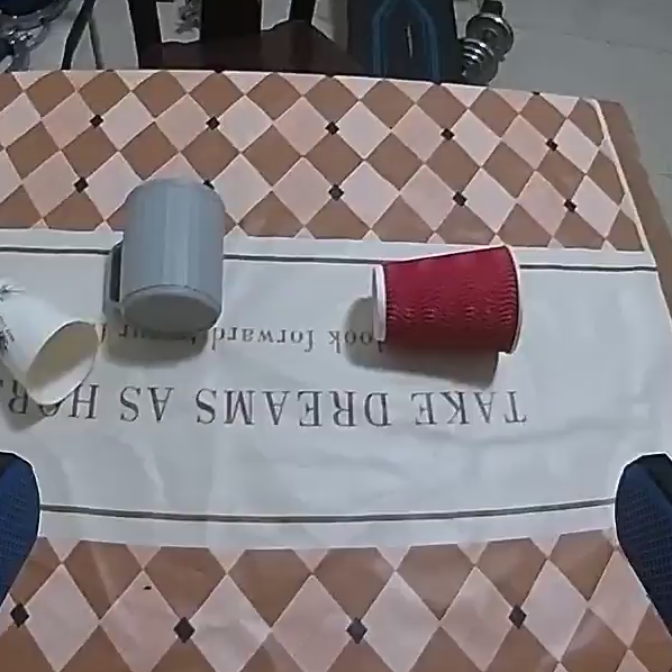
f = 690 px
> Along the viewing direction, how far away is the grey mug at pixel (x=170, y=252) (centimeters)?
approximately 49.1 centimeters
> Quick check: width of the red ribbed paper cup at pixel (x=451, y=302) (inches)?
approximately 3.0 inches
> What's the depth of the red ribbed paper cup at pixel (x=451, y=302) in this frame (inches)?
approximately 19.9 inches
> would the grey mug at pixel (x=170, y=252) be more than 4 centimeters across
yep
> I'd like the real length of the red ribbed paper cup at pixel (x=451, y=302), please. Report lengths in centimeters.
approximately 10.9 centimeters
